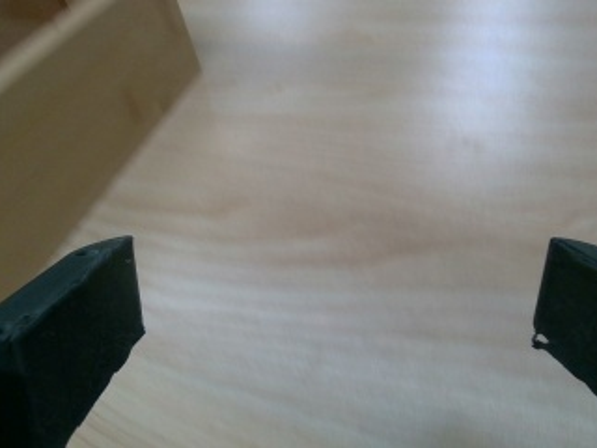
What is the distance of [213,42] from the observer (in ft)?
1.04

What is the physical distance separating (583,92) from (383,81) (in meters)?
0.11

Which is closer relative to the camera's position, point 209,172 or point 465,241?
point 465,241

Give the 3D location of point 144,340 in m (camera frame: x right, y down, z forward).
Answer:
(-0.064, 0.048, 0.168)

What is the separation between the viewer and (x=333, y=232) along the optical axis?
0.19 m

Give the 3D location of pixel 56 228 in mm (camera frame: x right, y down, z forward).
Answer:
(-119, 2, 201)

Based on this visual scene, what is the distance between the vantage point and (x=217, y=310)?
0.566 ft

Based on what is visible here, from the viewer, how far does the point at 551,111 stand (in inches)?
8.37

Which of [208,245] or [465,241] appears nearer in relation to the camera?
[465,241]

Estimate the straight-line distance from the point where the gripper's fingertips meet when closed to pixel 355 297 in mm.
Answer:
60

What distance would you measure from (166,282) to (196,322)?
0.03 m

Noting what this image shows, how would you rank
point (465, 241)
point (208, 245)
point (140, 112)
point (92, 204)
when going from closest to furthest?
point (465, 241), point (208, 245), point (92, 204), point (140, 112)

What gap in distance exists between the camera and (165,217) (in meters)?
0.21

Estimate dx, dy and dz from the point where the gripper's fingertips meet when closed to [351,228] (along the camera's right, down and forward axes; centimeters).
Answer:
(1.4, -0.4, 7.5)

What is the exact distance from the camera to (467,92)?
0.23 m

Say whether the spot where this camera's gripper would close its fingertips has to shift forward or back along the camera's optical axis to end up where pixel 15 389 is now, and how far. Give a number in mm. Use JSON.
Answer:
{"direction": "back", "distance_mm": 56}

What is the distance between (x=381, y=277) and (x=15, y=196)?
0.535ft

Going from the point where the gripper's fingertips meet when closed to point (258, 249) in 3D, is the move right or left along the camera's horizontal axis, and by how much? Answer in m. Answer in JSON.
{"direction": "left", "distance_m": 0.029}

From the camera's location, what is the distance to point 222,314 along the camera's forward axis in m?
0.17

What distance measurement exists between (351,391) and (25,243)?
159mm

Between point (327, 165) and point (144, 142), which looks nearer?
point (327, 165)

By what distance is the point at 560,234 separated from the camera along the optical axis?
0.552 ft

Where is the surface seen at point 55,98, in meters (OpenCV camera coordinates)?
(-0.113, -0.058, 0.188)

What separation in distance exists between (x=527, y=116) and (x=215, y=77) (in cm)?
19.8

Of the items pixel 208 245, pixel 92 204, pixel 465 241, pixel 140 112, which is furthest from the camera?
pixel 140 112

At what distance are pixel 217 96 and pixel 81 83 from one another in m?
0.09

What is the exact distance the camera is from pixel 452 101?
0.755 feet
